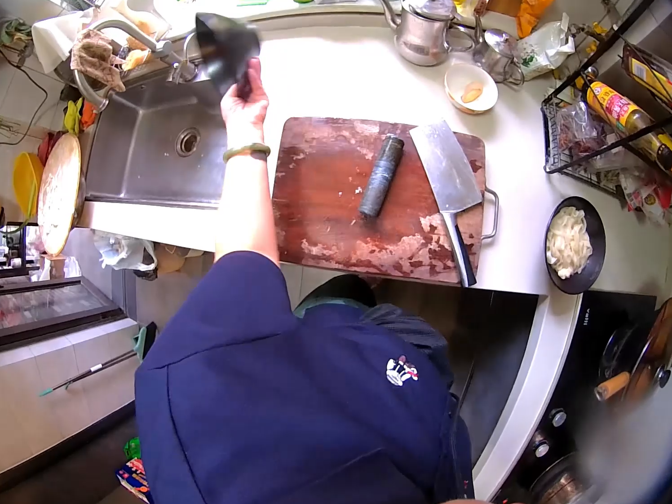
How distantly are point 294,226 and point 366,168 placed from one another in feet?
0.552

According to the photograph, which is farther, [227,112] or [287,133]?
[287,133]

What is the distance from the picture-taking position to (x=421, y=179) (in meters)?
0.470

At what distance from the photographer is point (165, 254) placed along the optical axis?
116.8cm

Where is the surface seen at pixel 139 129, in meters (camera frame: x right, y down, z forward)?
(-0.805, -0.503, 0.846)

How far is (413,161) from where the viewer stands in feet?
1.529

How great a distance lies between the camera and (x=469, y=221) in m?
0.456

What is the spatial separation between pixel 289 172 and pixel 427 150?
258mm

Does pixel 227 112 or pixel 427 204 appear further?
pixel 427 204

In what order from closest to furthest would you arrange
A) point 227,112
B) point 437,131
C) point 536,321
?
point 227,112
point 437,131
point 536,321

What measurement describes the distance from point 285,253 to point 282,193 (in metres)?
0.112

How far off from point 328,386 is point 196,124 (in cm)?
96.5

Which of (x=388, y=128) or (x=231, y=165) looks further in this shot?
(x=388, y=128)

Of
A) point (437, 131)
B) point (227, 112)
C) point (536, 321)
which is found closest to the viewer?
point (227, 112)

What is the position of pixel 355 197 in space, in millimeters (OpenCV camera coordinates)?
(34, -97, 486)

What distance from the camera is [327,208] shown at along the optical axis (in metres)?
0.493

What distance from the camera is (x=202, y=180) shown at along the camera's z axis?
2.618 feet

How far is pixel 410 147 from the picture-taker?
465 millimetres

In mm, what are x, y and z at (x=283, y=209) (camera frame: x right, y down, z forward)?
(-96, -78, 502)

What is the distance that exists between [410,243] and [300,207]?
0.209 meters

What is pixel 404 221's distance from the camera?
0.476 metres

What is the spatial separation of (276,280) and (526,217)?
0.501 metres

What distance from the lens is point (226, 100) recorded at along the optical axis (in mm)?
367
